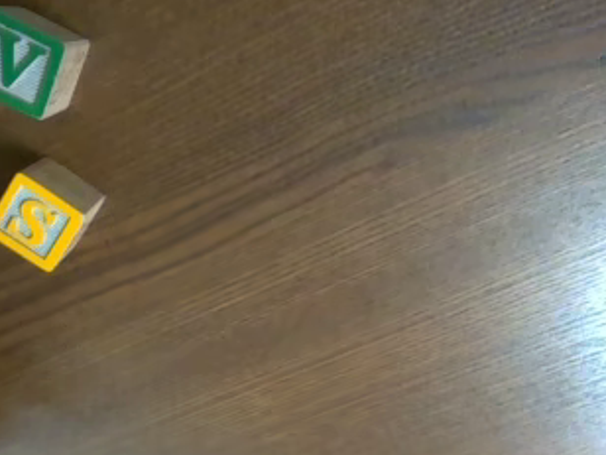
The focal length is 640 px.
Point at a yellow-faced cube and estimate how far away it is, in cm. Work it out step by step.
Location: (50, 201)
Edge pixels: (16, 253), (70, 172)
Apparent size = sqrt((70 - 16)^2 + (253 - 172)^2) = 97 px
Real size: about 4.0 cm
Depth = focal length * real size / apparent size = 640 * 4.0 / 97 = 26.4 cm
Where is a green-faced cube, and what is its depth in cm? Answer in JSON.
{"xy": [28, 54], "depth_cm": 22.6}
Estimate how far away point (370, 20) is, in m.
0.245
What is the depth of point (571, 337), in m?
0.297
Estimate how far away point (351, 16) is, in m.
0.245
